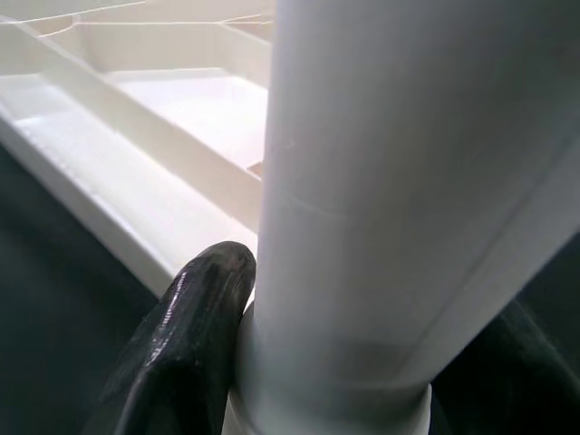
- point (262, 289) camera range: 63 mm
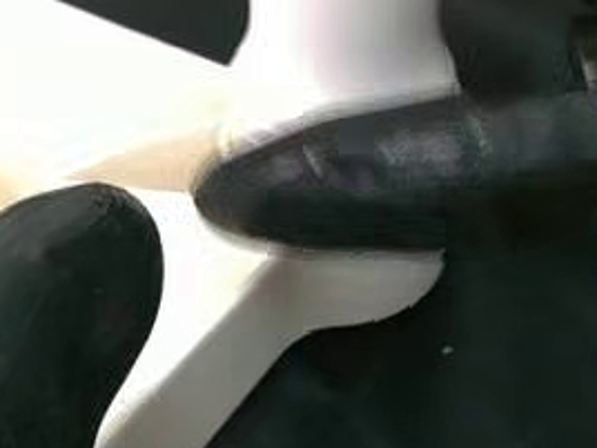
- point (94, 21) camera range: 232 mm
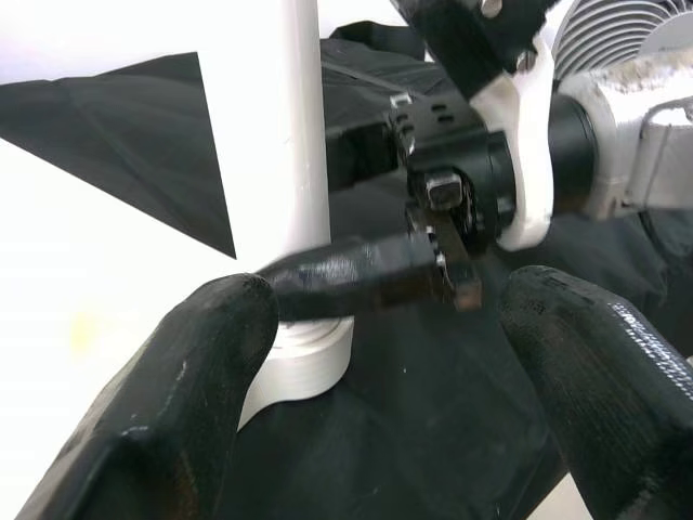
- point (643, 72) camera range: 147 mm
